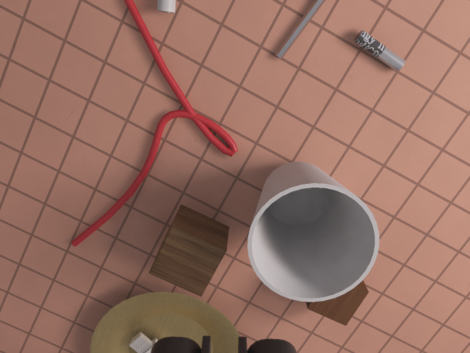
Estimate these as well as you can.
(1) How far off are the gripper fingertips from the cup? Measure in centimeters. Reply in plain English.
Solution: Right now, the cup is 27cm from the gripper tips.
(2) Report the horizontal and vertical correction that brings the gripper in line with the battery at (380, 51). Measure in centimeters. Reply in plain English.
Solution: The lateral and vertical move bringing the gripper in line with the battery at (380, 51) is 12cm to the right and 7cm up.
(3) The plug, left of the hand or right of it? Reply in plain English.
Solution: With respect to the fingers, the plug is located on the left.
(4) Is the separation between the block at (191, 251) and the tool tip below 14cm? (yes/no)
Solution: No.
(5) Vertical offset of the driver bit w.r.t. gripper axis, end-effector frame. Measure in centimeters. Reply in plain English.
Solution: To line the gripper up with the driver bit in its own frame, it must move 9cm up.
